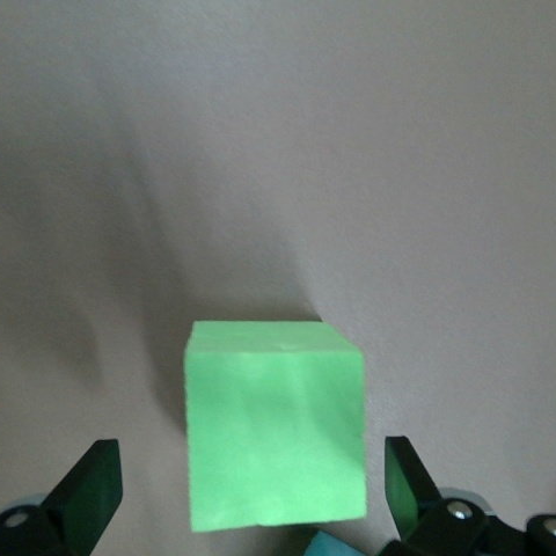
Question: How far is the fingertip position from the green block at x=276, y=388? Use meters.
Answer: Around 0.032m

